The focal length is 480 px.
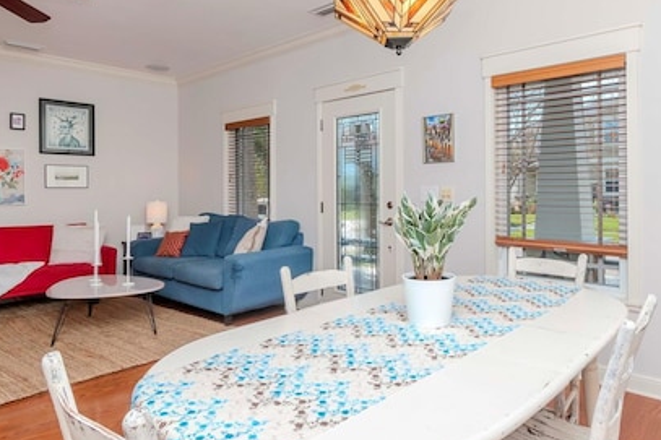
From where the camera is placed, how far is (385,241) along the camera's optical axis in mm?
4044

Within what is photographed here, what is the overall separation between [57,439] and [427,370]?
6.78ft

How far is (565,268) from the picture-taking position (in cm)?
220

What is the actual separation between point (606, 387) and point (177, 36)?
4689 millimetres

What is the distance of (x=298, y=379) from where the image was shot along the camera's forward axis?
119cm

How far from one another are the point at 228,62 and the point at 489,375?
5.10 m

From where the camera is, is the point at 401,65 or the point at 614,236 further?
the point at 401,65

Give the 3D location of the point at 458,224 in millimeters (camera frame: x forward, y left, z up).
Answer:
(1515, -413, -14)

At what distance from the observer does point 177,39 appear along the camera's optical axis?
479 cm

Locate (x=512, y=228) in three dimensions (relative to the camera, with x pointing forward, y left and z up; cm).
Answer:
(314, -122, -5)

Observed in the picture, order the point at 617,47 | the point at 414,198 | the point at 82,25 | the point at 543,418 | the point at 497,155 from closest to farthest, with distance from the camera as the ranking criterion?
the point at 543,418
the point at 617,47
the point at 497,155
the point at 414,198
the point at 82,25

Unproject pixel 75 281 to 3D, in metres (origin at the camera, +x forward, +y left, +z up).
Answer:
(4.34, 2.09, -0.49)

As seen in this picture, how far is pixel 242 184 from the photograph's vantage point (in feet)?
18.5

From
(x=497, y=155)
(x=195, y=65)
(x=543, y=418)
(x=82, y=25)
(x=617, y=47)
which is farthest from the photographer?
(x=195, y=65)

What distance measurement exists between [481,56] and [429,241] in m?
2.18

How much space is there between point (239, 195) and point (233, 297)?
1.77 metres

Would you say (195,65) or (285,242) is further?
(195,65)

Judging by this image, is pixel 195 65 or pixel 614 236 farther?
pixel 195 65

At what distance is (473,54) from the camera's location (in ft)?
10.6

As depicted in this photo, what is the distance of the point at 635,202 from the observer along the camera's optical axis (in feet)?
8.32

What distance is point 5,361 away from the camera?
3537 mm

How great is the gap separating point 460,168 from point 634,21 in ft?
4.57

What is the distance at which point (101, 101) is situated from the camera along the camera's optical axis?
5954 millimetres
